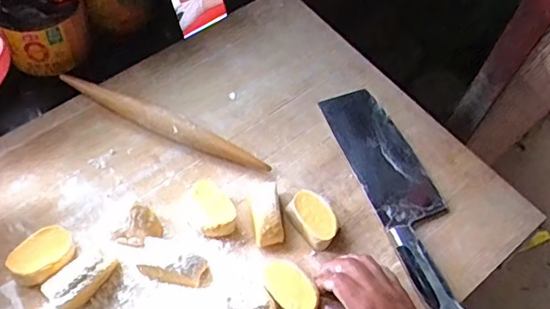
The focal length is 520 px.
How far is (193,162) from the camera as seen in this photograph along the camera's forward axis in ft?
1.870

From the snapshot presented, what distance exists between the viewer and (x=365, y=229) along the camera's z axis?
1.783 ft

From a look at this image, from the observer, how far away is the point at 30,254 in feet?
1.549

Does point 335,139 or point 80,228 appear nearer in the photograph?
point 80,228

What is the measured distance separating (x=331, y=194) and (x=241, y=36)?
237 millimetres

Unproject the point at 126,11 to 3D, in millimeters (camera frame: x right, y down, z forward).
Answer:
(-169, -163, 593)

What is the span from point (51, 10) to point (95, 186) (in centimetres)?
18.8

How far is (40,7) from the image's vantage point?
0.527m

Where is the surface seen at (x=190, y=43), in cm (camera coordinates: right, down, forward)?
(-10.6, -14.0, 65.4)

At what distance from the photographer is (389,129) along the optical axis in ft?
1.956

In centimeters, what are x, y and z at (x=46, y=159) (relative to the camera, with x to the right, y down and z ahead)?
(-24.5, 0.5, 55.4)

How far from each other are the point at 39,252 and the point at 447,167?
1.385 ft

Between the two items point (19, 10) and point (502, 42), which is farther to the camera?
point (502, 42)

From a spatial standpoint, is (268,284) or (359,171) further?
(359,171)

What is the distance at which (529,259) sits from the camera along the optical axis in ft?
4.378

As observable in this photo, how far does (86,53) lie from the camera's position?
60.2 centimetres

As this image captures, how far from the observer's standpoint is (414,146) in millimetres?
586

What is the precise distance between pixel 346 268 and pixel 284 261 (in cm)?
6.1

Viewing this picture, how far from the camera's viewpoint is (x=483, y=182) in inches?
22.38

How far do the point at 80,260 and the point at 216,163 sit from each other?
0.554 feet

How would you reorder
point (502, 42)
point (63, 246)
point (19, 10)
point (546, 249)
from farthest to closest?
point (546, 249), point (502, 42), point (19, 10), point (63, 246)

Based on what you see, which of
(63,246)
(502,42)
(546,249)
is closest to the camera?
(63,246)

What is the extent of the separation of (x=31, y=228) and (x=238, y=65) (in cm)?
29.3
